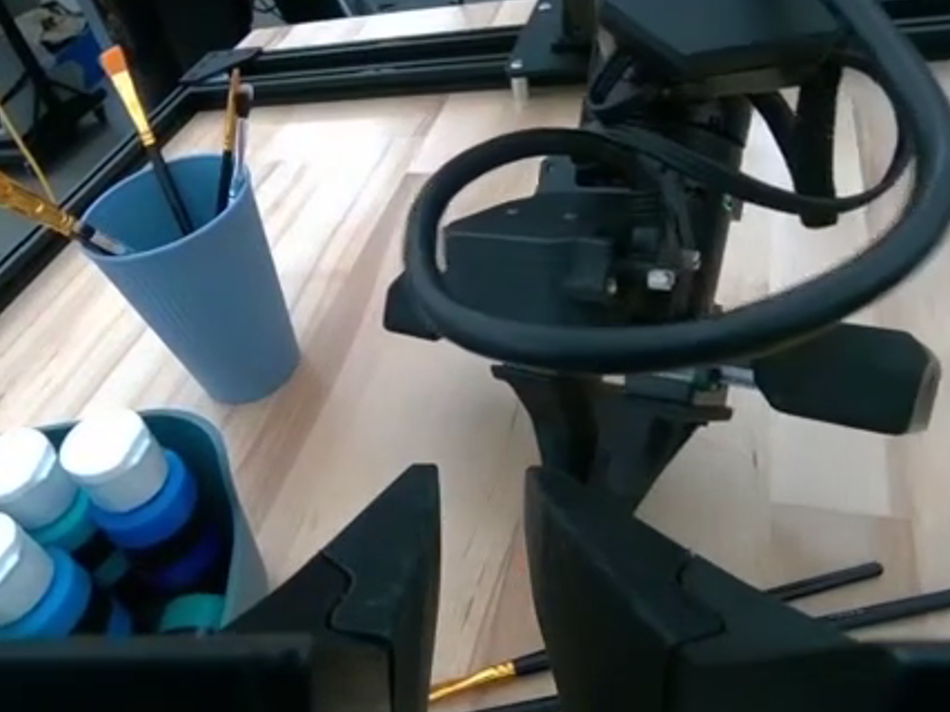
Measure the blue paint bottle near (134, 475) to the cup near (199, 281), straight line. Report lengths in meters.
Around 0.116 m.
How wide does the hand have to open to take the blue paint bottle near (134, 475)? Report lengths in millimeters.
It's about 32 mm across.
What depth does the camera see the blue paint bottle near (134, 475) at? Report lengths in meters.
The camera is 0.222 m from the blue paint bottle near (134, 475).
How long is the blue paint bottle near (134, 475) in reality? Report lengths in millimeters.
71 mm or so.
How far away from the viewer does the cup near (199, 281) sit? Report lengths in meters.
Looks like 0.313 m.
